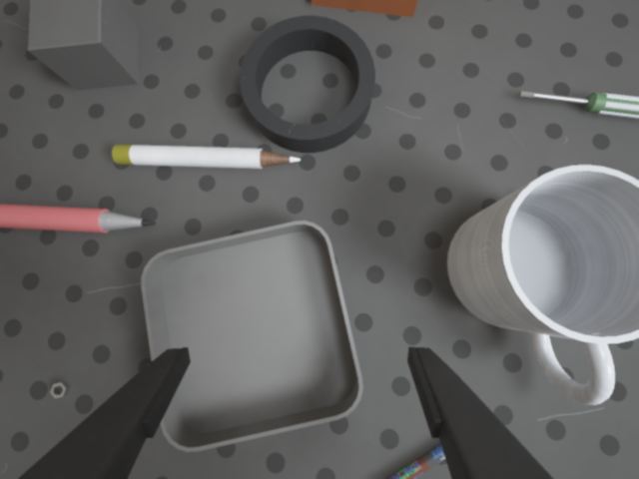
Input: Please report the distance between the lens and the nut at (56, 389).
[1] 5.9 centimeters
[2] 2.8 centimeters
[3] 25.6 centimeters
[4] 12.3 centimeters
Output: [3] 25.6 centimeters
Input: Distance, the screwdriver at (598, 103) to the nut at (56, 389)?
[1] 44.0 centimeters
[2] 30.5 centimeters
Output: [1] 44.0 centimeters
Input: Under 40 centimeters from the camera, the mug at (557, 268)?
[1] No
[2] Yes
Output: [2] Yes
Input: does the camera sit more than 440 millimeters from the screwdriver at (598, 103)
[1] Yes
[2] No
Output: [2] No
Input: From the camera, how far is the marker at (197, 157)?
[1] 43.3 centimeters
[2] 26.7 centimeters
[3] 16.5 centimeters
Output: [2] 26.7 centimeters
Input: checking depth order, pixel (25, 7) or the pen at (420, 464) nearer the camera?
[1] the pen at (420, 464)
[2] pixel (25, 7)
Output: [1] the pen at (420, 464)
